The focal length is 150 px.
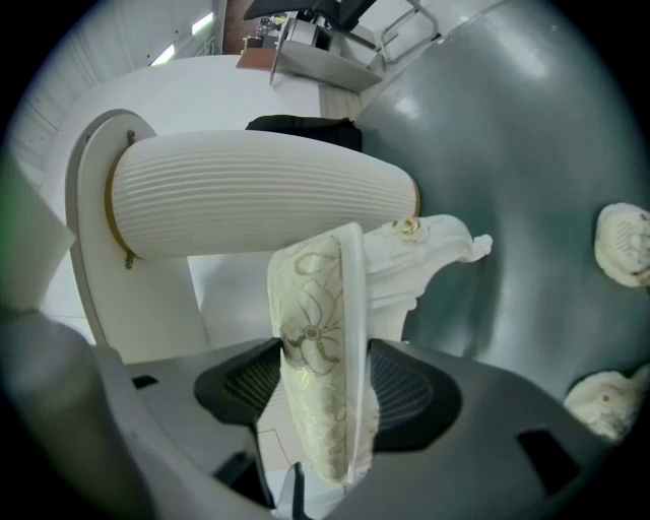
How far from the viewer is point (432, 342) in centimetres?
33.1

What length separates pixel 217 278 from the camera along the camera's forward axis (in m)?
0.60

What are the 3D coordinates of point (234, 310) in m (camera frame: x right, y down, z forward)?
(-0.424, 0.234, 0.631)

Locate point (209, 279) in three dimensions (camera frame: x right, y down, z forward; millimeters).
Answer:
(-515, 89, 585)

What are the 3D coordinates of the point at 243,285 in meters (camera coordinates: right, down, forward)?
(-0.381, 0.121, 0.655)

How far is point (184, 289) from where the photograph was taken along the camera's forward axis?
1.594 feet

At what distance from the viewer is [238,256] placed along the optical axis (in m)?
0.65

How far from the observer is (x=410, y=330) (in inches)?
15.17

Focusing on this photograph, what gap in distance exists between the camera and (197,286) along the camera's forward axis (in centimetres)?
55.7

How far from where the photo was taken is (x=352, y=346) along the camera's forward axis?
0.274 ft

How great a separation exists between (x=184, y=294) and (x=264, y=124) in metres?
0.74

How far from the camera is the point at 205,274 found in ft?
1.89

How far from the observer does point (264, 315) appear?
69.3cm
